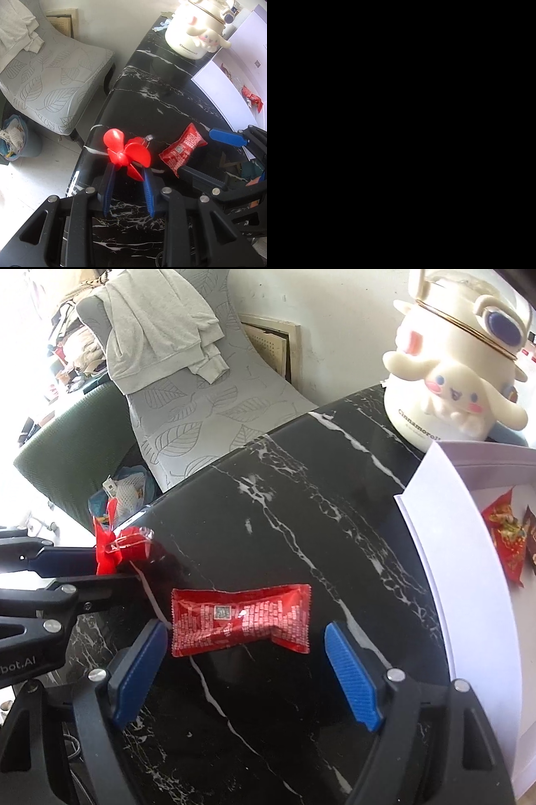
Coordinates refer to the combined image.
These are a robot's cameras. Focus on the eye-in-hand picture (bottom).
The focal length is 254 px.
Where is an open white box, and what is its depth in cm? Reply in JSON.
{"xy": [449, 533], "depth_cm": 9.8}
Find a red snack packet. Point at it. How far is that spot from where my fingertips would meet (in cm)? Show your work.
Where the fingertips would meet: at (246, 623), depth ≈ 12.9 cm
Red snack packet: at (241, 619), depth ≈ 12.2 cm
Forward = object depth - fingertip depth = 12.2 - 12.9 = -0.7 cm
Right of the fingertips ≈ -0.3 cm
Down from the fingertips ≈ -0.4 cm
Total distance = √(forward² + right² + down²) = √((-0.7)² + (-0.3)² + (-0.4)²) = 0.9 cm
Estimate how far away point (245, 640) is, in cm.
11.9
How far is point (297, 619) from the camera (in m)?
0.118
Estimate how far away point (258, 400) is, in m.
0.593
